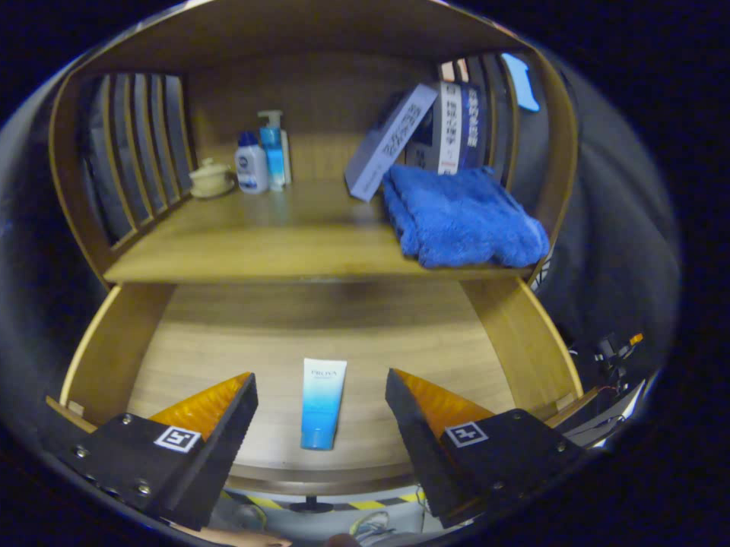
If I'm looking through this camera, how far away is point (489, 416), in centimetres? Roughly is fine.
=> Roughly 8 cm
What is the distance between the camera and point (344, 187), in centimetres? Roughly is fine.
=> Roughly 44 cm
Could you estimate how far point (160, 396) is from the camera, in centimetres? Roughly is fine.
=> Roughly 18 cm
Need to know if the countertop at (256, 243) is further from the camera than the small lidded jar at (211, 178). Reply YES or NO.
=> NO
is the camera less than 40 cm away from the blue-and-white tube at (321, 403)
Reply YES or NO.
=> YES
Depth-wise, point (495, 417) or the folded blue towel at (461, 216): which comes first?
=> Point (495, 417)
